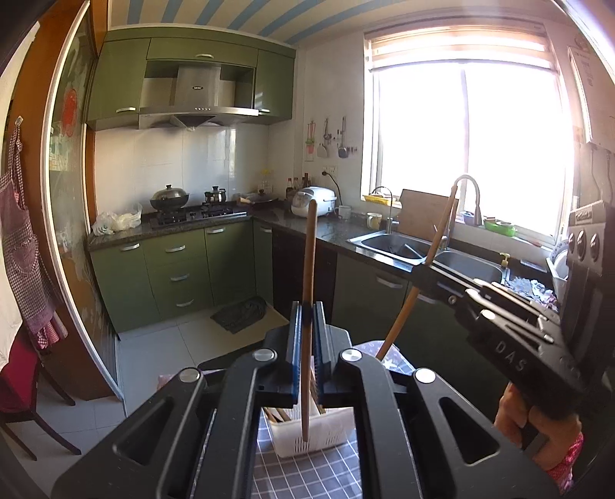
- the white slotted utensil basket at (315, 430) → the rice cooker at (324, 197) length: 5.1 feet
- front-most of the white slotted utensil basket at (315, 430), the rice cooker at (324, 197): the white slotted utensil basket
- the spot at pixel (113, 152) depth value: 4.4 feet
- the spot at pixel (223, 70) range from camera: 4.8 feet
- which farther the spot at pixel (122, 212) or the spot at pixel (319, 250): the spot at pixel (122, 212)
- distance from camera to the spot at pixel (245, 340): 5.2 feet
- the spot at pixel (113, 253) vs the spot at pixel (391, 165) nearer: the spot at pixel (113, 253)
